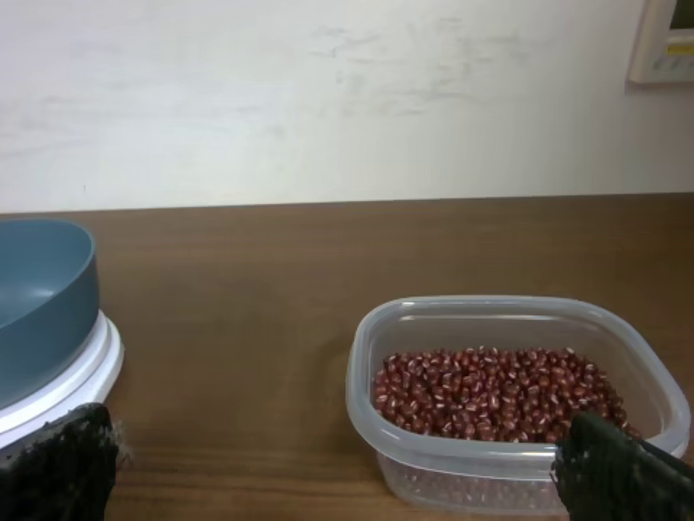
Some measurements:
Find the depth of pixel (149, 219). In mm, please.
approx. 603 mm
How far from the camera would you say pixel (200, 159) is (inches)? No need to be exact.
approx. 24 in
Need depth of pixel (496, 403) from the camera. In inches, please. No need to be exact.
approx. 11 in
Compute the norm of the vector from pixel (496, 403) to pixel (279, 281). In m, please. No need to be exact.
approx. 0.25 m
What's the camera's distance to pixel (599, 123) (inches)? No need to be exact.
approx. 23 in
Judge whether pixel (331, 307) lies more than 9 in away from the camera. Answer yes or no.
yes
